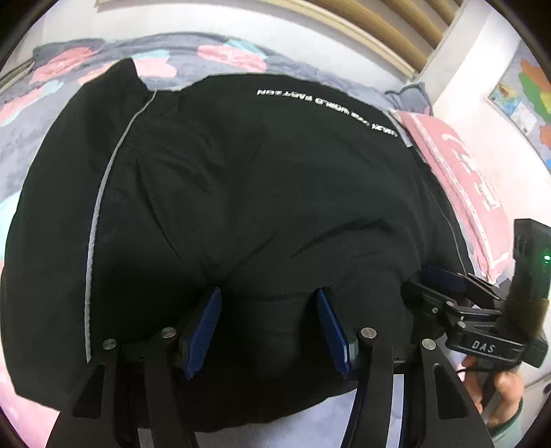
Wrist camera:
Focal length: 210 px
From the camera, how far is the surface at 241,315? Roughly is fine. Reply in plain English. The surface at 241,315 appears at a camera distance of 108 millimetres.
What's the spatial distance between the surface at 102,322 and the surface at 134,200? Roughly is fine. Reply in plain English. The 3D distance between the surface at 102,322 and the surface at 134,200 comes to 76 millimetres.
Find the distance between the surface at 309,242 and the camera. Roughly is fine. Reply in plain English. In this image, the depth of the surface at 309,242 is roughly 126 millimetres.
How far is the surface at 292,219 from where the picture was taken? Roughly is fine. Reply in plain English. In camera coordinates, the surface at 292,219 has a depth of 127 millimetres.
What distance separates the surface at 256,235 from the camera? Roughly is fine. Reply in plain English. The camera sees the surface at 256,235 at a depth of 121 millimetres.
